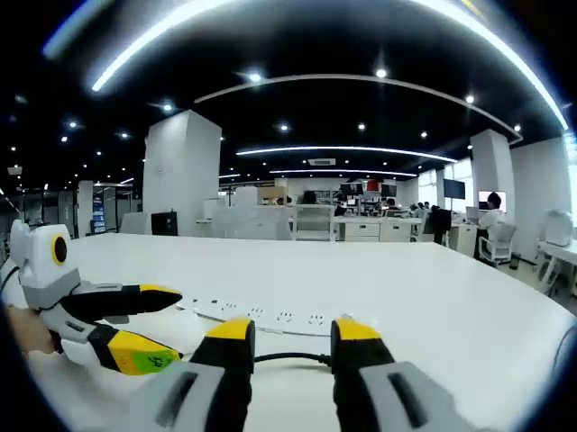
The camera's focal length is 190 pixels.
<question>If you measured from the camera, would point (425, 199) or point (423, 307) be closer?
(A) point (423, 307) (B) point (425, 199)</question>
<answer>(A) point (423, 307)</answer>
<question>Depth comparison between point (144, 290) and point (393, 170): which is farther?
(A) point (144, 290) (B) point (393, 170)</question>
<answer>(B) point (393, 170)</answer>
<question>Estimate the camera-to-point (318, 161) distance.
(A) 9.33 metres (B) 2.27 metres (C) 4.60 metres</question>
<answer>(C) 4.60 metres</answer>
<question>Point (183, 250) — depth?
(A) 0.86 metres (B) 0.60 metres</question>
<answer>(B) 0.60 metres</answer>
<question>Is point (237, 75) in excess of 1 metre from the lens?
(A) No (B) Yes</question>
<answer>(B) Yes</answer>
